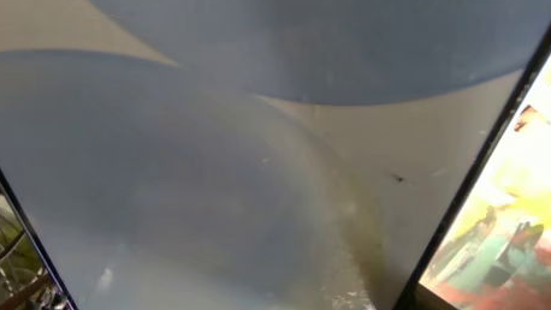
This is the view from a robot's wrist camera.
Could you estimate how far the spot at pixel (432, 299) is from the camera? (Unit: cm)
8.1 cm

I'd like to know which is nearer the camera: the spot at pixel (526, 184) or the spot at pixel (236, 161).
The spot at pixel (236, 161)

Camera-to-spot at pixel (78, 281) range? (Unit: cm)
7.9 cm

